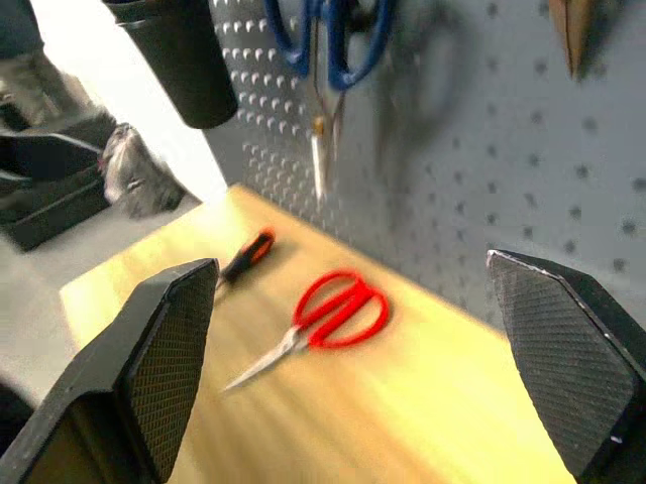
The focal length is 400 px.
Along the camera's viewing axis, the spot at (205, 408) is 33.6 centimeters out.
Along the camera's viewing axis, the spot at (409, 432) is 27.2 centimeters out.
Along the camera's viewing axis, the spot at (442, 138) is 25.1 centimeters out.
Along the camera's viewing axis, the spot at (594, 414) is 6.6 centimeters out.
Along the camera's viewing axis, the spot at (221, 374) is 35.7 centimeters out.
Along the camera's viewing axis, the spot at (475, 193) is 25.7 centimeters out.
